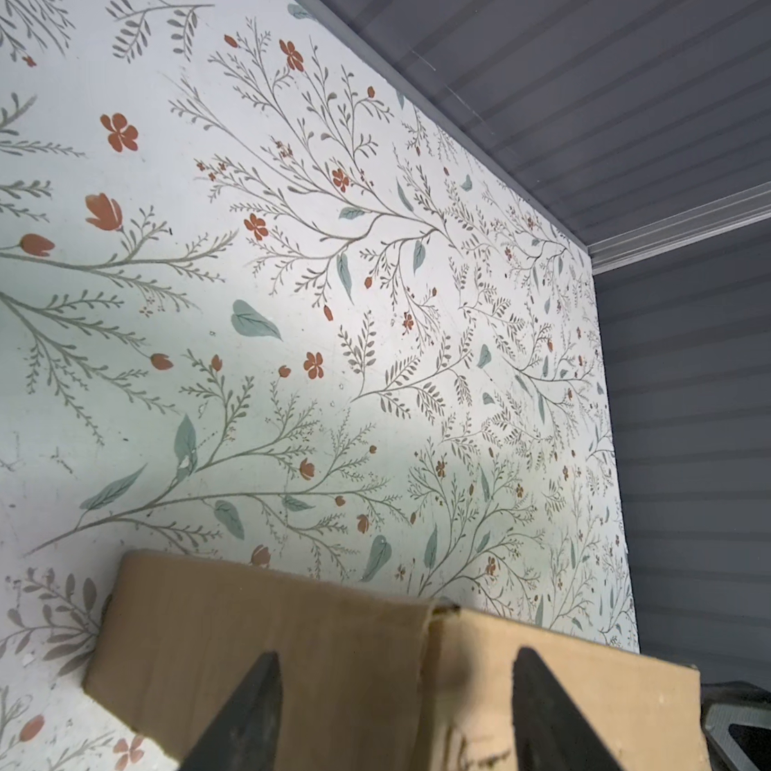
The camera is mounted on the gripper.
The box at x=397, y=734 appears at a camera distance of 3 inches.
